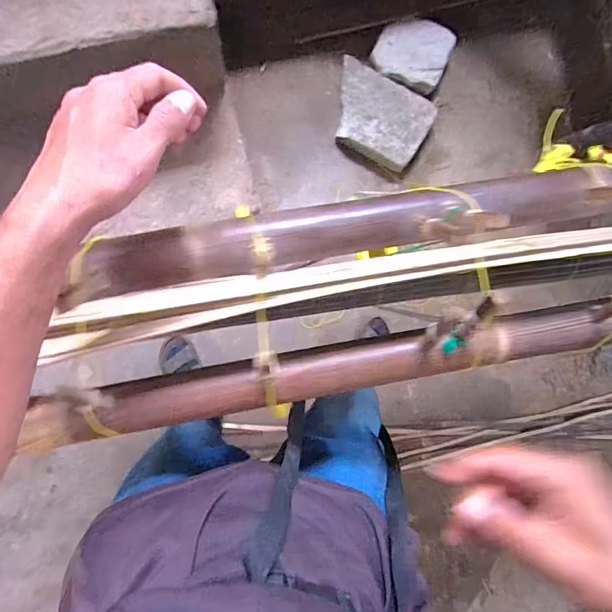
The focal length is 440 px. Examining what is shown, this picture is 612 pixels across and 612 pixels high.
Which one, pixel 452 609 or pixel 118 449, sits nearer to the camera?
pixel 118 449

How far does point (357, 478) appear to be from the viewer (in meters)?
0.522

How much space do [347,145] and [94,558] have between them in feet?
3.688

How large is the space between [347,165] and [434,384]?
0.688 metres

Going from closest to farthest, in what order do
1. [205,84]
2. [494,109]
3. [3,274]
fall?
[3,274], [205,84], [494,109]

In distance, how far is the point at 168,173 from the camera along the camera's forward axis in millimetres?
1010

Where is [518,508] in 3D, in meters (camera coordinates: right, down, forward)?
(0.131, 0.125, 0.270)

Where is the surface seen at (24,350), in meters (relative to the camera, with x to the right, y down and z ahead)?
(-0.160, 0.025, 0.248)

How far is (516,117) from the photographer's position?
1305mm

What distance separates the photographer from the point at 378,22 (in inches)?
44.40

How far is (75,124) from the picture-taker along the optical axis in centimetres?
24.9

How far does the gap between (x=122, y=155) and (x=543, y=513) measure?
329 mm

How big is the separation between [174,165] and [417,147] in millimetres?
647

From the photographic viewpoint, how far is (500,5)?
1169mm

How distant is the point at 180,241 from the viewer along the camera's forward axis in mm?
387

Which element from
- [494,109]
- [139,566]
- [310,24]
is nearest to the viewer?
[139,566]

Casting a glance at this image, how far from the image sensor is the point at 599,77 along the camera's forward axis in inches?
39.70

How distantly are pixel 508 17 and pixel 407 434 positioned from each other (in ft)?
3.962

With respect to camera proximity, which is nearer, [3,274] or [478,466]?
[3,274]

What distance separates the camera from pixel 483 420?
1350mm

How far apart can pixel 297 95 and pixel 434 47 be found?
14.97 inches

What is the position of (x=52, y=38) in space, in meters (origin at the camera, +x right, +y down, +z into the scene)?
(-0.423, -0.445, 0.725)

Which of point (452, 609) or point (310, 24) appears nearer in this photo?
point (310, 24)
